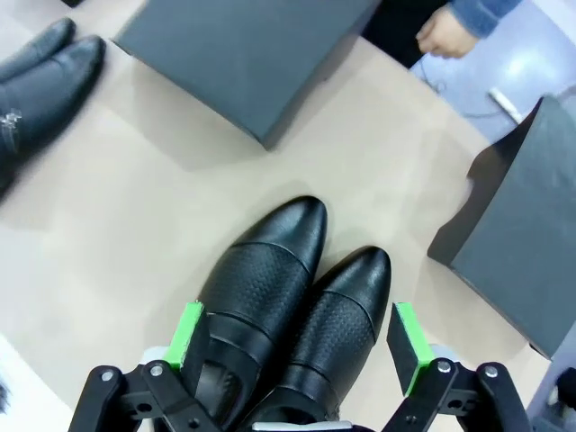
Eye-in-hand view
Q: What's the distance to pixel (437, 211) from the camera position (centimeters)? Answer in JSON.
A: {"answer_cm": 35.6}
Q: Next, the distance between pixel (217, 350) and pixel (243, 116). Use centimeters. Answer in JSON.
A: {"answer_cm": 19.8}
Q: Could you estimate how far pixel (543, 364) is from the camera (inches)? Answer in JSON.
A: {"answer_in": 13.3}
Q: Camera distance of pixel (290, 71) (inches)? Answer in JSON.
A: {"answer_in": 11.0}
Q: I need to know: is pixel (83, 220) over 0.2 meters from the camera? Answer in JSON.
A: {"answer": true}
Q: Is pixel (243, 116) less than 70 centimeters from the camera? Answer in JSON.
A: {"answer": true}
